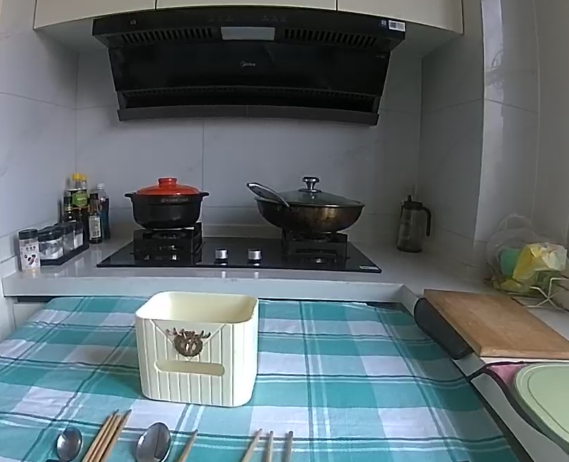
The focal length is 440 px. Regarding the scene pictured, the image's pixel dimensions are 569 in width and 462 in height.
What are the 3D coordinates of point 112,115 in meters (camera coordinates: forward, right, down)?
(1.489, -0.616, -0.453)

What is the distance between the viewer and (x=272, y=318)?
35.78 inches

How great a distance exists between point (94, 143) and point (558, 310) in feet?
5.145

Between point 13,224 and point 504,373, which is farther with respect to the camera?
point 13,224

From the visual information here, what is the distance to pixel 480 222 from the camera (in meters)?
1.112

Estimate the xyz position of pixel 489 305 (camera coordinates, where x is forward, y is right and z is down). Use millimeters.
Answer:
(831, 430, 137)

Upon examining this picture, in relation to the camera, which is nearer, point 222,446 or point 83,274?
point 222,446

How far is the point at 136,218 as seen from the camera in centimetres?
125.7

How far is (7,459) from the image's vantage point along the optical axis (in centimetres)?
38.9

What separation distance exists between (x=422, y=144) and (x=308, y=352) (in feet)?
3.467

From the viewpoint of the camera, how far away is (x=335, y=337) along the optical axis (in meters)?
0.832

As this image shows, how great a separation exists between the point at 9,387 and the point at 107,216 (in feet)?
3.273

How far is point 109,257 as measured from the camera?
46.46 inches

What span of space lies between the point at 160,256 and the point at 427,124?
102.0 centimetres

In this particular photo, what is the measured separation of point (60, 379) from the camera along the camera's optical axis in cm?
59.7

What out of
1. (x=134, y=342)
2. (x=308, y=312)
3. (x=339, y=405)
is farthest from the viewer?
(x=308, y=312)

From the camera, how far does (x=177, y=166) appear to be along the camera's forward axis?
5.040 feet
